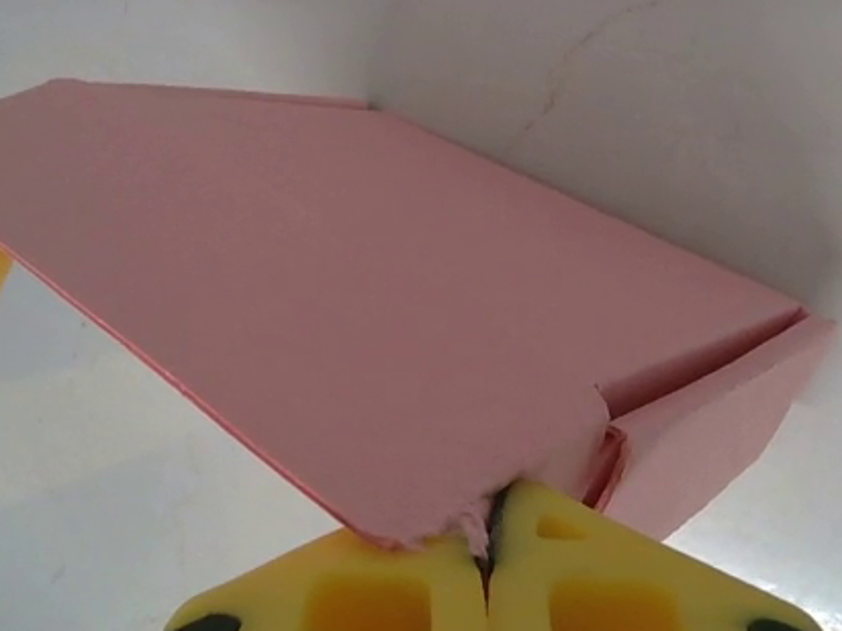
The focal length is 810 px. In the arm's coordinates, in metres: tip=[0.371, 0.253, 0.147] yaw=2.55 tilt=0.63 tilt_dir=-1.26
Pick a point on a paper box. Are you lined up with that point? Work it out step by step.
Paper box: at (364, 305)
Going straight down, the gripper lands at: (558, 477)
Error right in the image ~ -0.030 m
Error up in the image ~ 0.022 m
Image right, in the arm's axes = (cos(yaw), sin(yaw)) = (cos(2.55), sin(2.55)) = (-0.830, 0.558)
Image up, in the arm's axes = (-sin(yaw), cos(yaw)) = (-0.558, -0.830)
Move = error right * image right + error up * image up = -0.030 * (-0.830, 0.558) + 0.022 * (-0.558, -0.830) = (0.013, -0.035) m
Goal = tip + move = (0.371, 0.253) + (0.013, -0.035) = (0.384, 0.218) m
Length of the move = sqrt(0.013**2 + (-0.035)**2) = 0.037 m
Lined up (within 0.02 m)? 0.037 >= 0.02, so no
